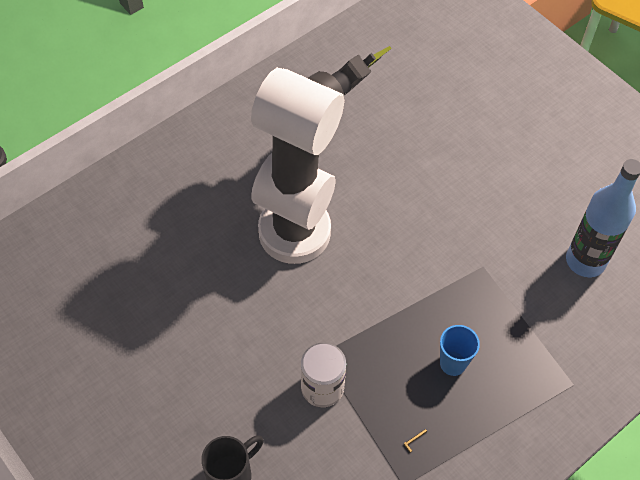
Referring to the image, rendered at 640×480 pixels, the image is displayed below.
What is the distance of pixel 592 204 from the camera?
1653 millimetres

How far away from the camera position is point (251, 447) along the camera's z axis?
1626mm

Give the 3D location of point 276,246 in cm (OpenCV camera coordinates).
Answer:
(-7.9, 1.2, 178.2)

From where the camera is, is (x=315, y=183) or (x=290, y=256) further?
(x=290, y=256)

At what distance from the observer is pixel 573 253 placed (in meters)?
1.77

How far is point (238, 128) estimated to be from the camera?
1.96m

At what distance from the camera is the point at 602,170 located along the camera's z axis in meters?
1.92

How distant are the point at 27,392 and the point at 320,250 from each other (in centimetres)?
57.1

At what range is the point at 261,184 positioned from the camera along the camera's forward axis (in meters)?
1.67

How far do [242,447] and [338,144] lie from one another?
676 mm

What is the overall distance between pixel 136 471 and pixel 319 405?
320 mm

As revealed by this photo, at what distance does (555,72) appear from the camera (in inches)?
80.46

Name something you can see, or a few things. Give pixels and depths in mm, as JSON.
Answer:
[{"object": "cup", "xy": [458, 348], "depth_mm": 1698}, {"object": "can", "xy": [323, 374], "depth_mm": 1573}]

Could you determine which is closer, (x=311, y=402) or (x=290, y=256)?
(x=311, y=402)

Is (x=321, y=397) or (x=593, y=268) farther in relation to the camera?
(x=593, y=268)

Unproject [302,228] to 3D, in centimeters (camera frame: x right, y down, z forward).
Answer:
(-3.1, -2.1, 175.1)

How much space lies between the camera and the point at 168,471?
1.60m

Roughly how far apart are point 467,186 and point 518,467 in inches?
21.98
